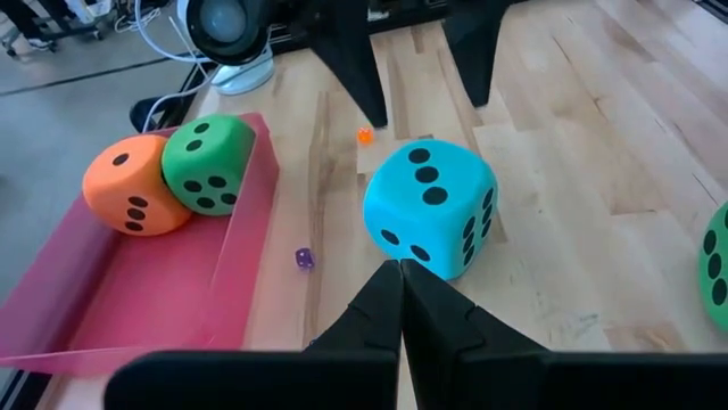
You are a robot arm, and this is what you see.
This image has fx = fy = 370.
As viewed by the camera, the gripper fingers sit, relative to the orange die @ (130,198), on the right.
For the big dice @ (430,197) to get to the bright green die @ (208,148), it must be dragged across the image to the left.
